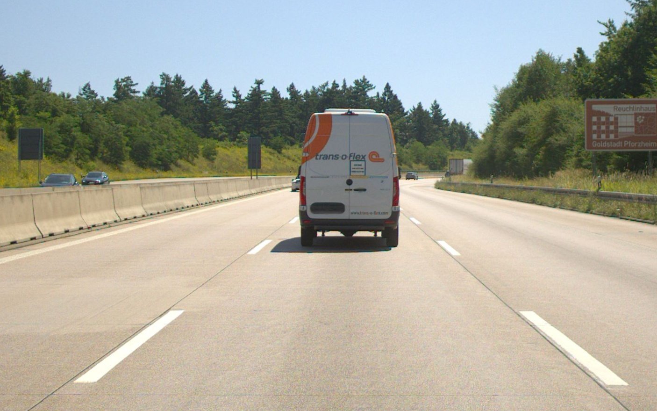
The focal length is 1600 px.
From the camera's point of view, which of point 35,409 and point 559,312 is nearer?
point 35,409

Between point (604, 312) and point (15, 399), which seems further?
point (604, 312)

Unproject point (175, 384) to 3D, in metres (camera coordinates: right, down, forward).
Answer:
(-1.06, 1.23, 11.11)

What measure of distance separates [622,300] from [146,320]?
575cm

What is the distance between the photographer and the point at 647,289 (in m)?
20.0

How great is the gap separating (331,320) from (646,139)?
197ft

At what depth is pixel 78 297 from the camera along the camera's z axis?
61.1 ft

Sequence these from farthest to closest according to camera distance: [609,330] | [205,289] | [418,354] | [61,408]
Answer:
[205,289], [609,330], [418,354], [61,408]

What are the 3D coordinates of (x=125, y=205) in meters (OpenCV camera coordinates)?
(-5.92, 0.02, 46.94)

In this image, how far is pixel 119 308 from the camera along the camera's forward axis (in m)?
17.2

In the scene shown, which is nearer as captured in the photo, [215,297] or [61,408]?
[61,408]

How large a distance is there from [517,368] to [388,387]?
4.91 ft

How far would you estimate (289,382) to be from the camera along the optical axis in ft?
36.9

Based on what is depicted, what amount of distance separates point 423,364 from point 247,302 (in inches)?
228

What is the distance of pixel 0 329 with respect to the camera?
14774 millimetres

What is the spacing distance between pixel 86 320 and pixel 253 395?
5390 mm

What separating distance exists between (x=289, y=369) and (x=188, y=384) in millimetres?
1052

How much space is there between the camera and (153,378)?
1143 centimetres

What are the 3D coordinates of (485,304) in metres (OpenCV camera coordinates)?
(1.74, 1.09, 17.76)

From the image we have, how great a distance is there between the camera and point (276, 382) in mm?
11228

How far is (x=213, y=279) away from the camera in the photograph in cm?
2163

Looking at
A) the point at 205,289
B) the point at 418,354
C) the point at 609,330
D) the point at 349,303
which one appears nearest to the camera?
the point at 418,354

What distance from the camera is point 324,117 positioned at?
29.4 m
